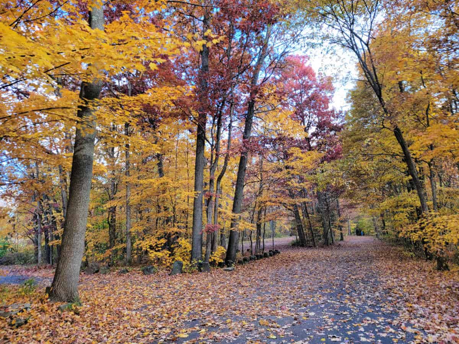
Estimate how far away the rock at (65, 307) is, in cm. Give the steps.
Edges: (57, 309), (73, 304)
True span: about 32.5 cm
Apparent span = sqrt((73 - 57)^2 + (309 - 304)^2) = 17 px
Focal length: about 230 px
Distance = focal length * true span / apparent span = 230 * 32.5 / 17 = 439.7 cm
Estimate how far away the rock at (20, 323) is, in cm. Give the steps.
Edges: (9, 324), (28, 320)
True span: about 30.7 cm
Apparent span = sqrt((28 - 9)^2 + (324 - 320)^2) = 19 px
Distance = focal length * true span / apparent span = 230 * 30.7 / 19 = 371.6 cm
